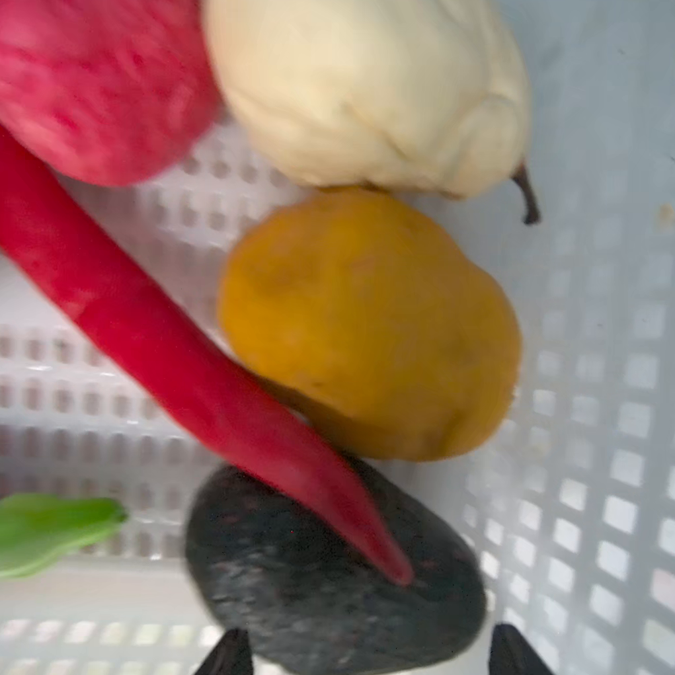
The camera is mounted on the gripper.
Q1. The pink ball stays where it is. Does the fruit at <373, 77> need to be moved left or right to reach it?
a: left b: right
A1. a

Q2. If the goal is to widen the gap to the fruit at <373, 77>, should the gripper travel up or down in the image?
a: up b: down
A2. b

Q3. Would the fingertips go beyond being level with the pink ball if the gripper moved 9.7 cm the way it points?
a: Yes b: No
A3. a

